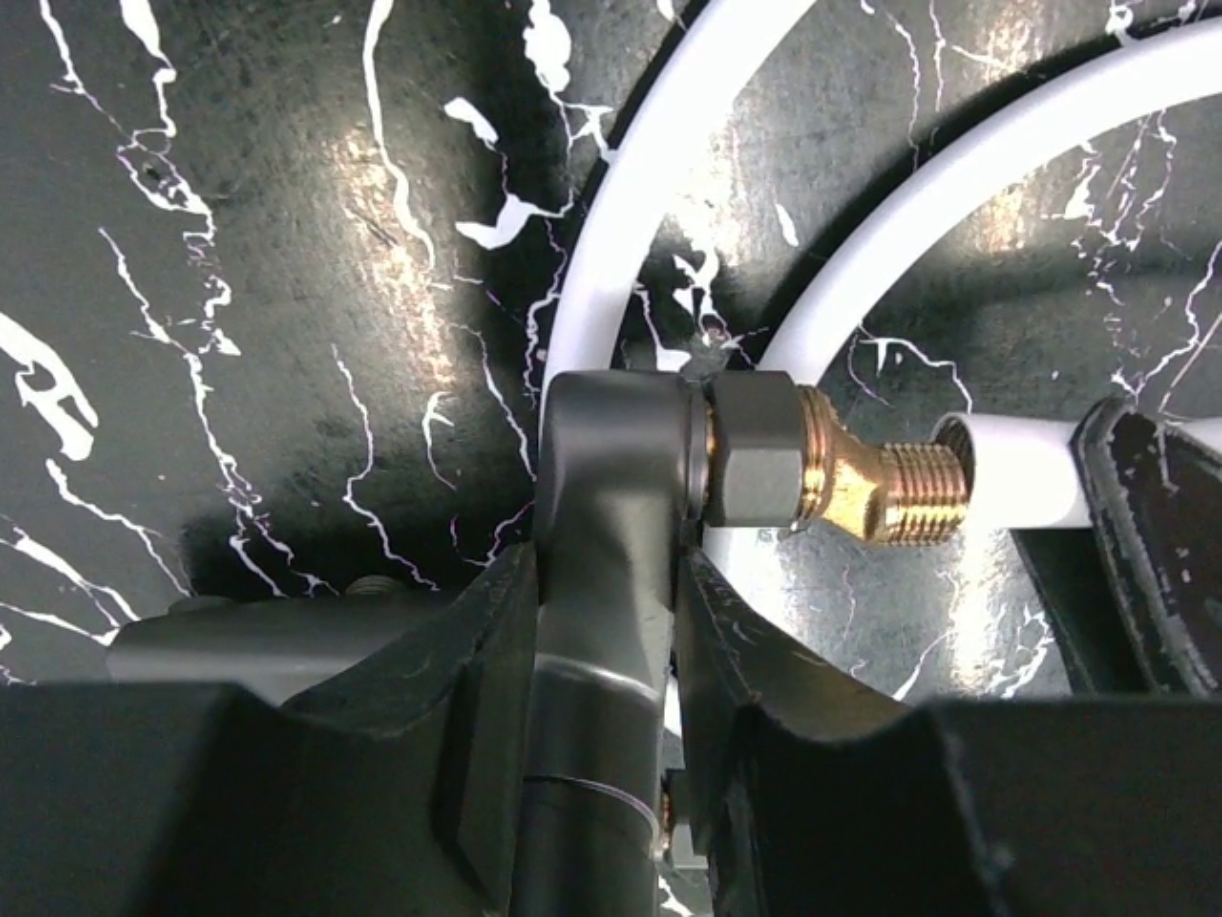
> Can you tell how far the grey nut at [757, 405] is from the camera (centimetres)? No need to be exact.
That's 13 centimetres.
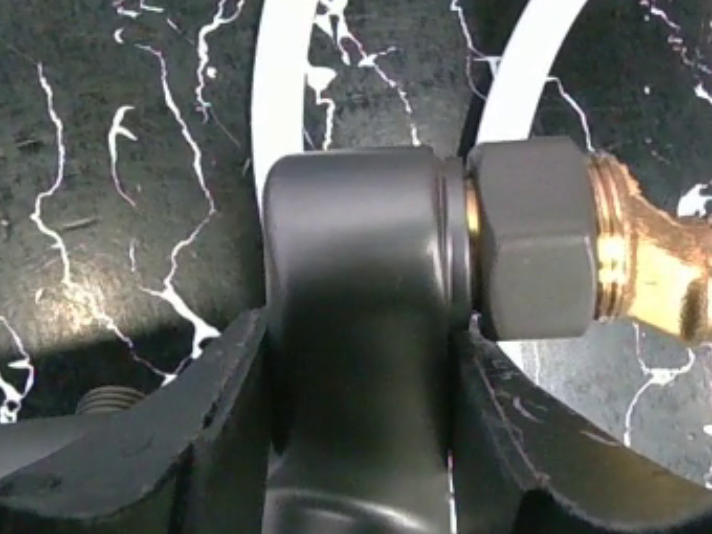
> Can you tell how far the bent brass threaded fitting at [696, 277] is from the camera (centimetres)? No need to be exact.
That's 11 centimetres.
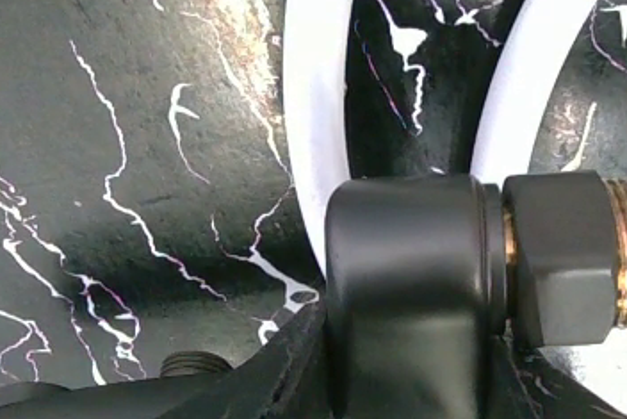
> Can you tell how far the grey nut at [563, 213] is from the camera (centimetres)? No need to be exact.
That's 11 centimetres.
